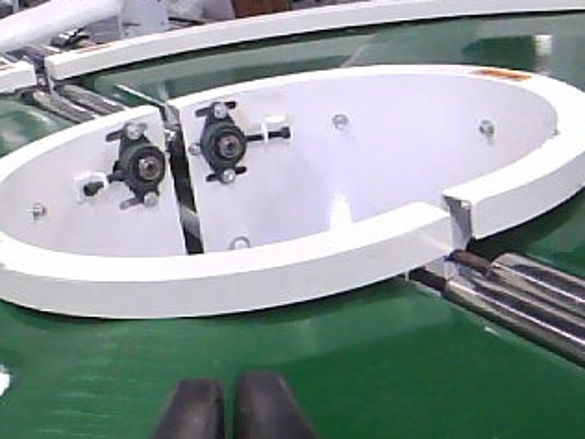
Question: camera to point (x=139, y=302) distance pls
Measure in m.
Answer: 0.661 m from the camera.

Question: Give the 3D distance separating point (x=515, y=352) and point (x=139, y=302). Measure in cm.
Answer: Close to 26.2 cm.

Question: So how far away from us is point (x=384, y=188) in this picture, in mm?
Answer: 1160 mm from the camera.

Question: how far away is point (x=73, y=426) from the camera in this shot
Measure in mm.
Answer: It's roughly 554 mm from the lens.

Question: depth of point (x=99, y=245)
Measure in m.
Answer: 1.059 m or so.

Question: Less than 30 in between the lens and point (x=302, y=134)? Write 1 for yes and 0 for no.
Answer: 0

